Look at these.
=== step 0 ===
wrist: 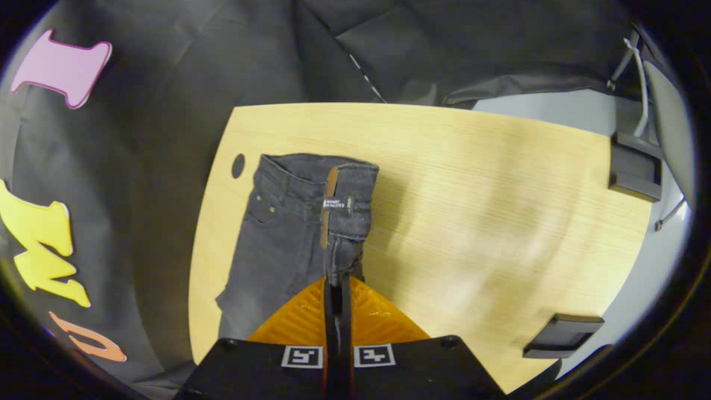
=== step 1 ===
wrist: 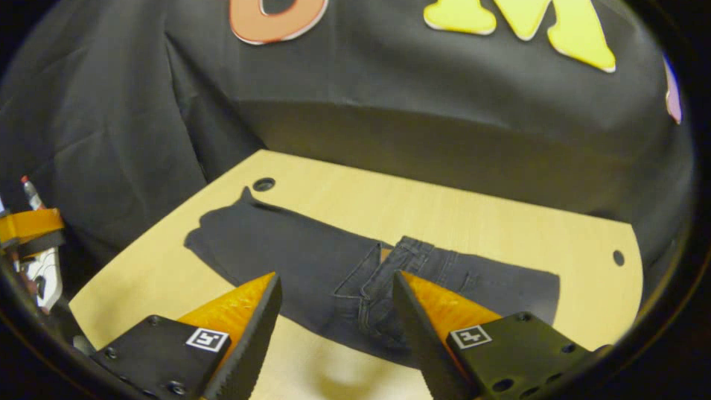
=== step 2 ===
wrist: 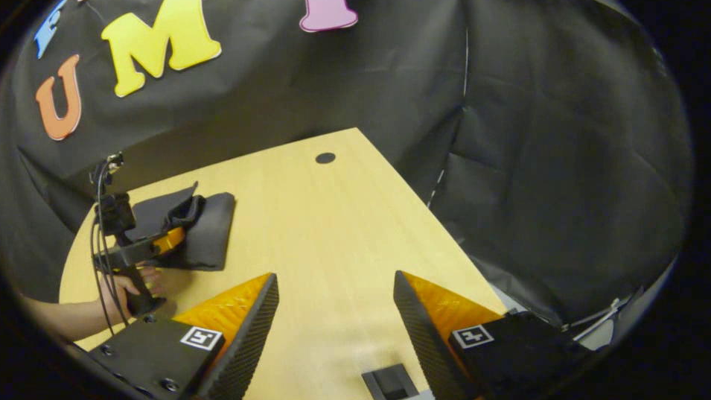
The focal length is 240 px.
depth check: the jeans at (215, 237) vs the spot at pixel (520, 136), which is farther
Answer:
The spot at pixel (520, 136).
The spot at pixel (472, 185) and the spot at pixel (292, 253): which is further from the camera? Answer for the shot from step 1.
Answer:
The spot at pixel (472, 185).
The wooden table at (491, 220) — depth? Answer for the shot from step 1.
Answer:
41.2 centimeters.
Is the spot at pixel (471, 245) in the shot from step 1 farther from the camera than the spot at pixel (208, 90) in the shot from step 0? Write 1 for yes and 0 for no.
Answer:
0
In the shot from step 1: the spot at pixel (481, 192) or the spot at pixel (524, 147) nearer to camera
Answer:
The spot at pixel (524, 147).
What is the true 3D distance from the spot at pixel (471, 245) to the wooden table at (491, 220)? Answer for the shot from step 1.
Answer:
8.9 centimeters.
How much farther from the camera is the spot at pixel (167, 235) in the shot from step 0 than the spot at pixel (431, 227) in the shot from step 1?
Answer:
7.3 centimeters.
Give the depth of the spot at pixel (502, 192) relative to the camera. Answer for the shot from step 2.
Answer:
78.4 centimeters.
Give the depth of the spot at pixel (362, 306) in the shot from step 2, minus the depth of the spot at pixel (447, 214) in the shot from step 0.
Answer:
9.0 centimeters.
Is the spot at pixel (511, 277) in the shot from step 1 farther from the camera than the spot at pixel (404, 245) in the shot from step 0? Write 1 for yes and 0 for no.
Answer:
1
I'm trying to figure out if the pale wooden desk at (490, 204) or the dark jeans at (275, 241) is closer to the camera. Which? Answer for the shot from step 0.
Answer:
The pale wooden desk.
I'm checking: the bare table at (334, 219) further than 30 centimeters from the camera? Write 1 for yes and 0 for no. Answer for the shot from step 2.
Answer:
1
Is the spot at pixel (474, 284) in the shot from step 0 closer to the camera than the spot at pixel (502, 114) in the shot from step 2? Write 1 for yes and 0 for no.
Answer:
1
